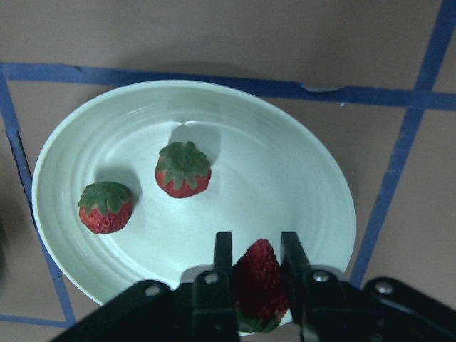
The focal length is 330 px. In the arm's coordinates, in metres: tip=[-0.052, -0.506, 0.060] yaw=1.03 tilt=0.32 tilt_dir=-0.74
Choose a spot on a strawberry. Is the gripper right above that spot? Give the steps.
Strawberry: at (105, 204)
Where the gripper would land: (257, 250)
Offset right in the image ≈ -0.090 m
Offset up in the image ≈ 0.000 m
Image right, in the arm's axes = (cos(yaw), sin(yaw)) = (cos(1.03), sin(1.03)) = (0.515, 0.857)
Image up, in the arm's axes = (-sin(yaw), cos(yaw)) = (-0.857, 0.515)
Move = offset right * image right + offset up * image up = -0.090 * (0.515, 0.857) + 0.000 * (-0.857, 0.515) = (-0.046, -0.077) m
Target = tip + move = (-0.052, -0.506) + (-0.046, -0.077) = (-0.098, -0.583) m
Length of the move = sqrt((-0.046)^2 + (-0.077)^2) = 0.090 m
Lined up (within 0.02 m)? 0.090 >= 0.02, so no
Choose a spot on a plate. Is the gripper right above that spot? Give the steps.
Plate: at (278, 182)
Where the gripper would land: (257, 250)
Offset right in the image ≈ 0.012 m
Offset up in the image ≈ 0.005 m
Image right, in the arm's axes = (cos(yaw), sin(yaw)) = (cos(1.03), sin(1.03)) = (0.515, 0.857)
Image up, in the arm's axes = (-sin(yaw), cos(yaw)) = (-0.857, 0.515)
Move = offset right * image right + offset up * image up = 0.012 * (0.515, 0.857) + 0.005 * (-0.857, 0.515) = (0.002, 0.013) m
Target = tip + move = (-0.052, -0.506) + (0.002, 0.013) = (-0.050, -0.493) m
Length of the move = sqrt(0.002^2 + 0.013^2) = 0.013 m
Lined up (within 0.02 m)? 0.013 < 0.02, so yes
